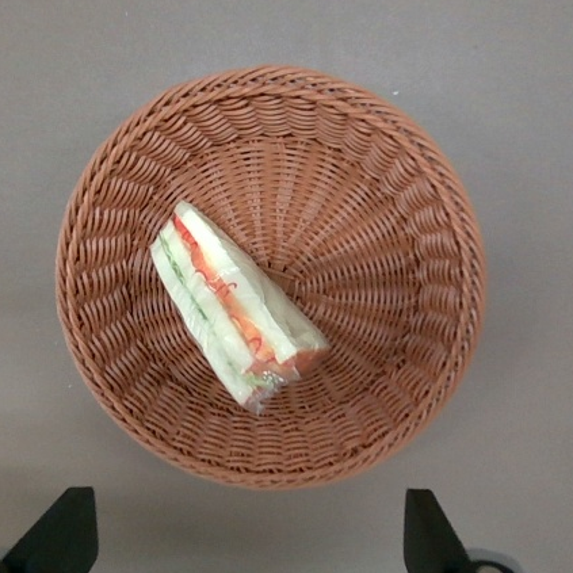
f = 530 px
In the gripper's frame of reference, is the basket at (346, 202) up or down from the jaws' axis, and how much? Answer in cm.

Go 10.5 cm up.

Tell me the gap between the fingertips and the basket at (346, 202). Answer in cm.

Looks like 26.2 cm.

